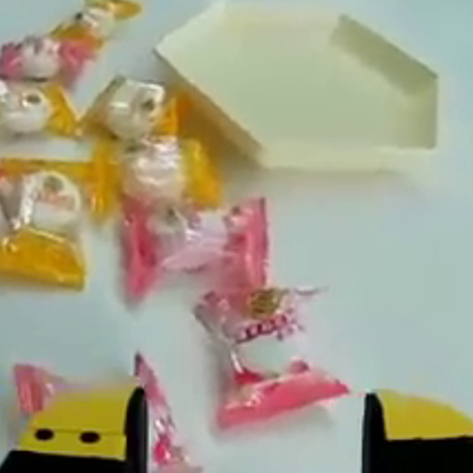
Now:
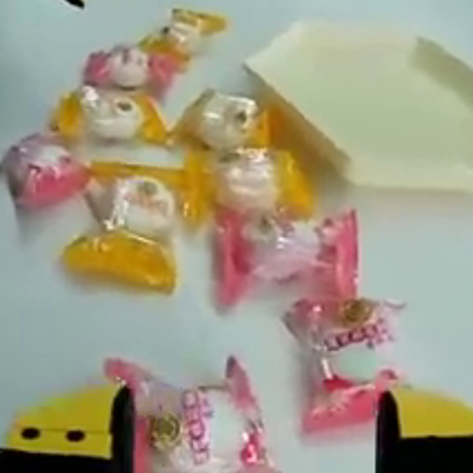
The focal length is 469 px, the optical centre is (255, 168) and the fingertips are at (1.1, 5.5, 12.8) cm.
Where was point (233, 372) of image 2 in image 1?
[141, 370]
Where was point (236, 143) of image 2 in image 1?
[143, 132]
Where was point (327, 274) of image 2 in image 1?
[235, 264]
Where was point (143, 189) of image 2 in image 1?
[48, 185]
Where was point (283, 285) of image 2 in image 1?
[192, 275]
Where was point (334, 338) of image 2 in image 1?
[243, 330]
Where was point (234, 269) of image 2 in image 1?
[141, 263]
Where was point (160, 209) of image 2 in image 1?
[67, 205]
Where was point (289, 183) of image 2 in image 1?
[196, 171]
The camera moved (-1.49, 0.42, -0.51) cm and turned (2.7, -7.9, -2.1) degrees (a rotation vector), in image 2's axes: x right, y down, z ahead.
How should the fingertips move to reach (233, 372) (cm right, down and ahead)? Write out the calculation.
In image 1: (141, 370)
Lens distortion: too large to triangulate
Depth ≈ 15.6 cm
Right of the camera ≈ -0.8 cm
Down from the camera ≈ 7.3 cm
Offset = (right, down, depth) - fingertips = (-0.8, 7.3, 15.6) - (1.1, 5.5, 12.8) = (-1.9, 1.8, 2.8) cm
Between the fingers? no
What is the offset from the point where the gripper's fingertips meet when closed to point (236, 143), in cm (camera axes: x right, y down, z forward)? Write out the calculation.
In image 1: (143, 132)
Lens distortion: too large to triangulate
Depth ≈ 27.6 cm
Right of the camera = (x - centre x) * depth / focal length = (236 - 255) * 27.6 / 469 = -1.1 cm
Down from the camera = (y - centre y) * depth / focal length = (143 - 168) * 27.6 / 469 = -1.5 cm
Offset = (right, down, depth) - fingertips = (-1.1, -1.5, 27.6) - (1.1, 5.5, 12.8) = (-2.2, -7.0, 14.8) cm
Between the fingers? no
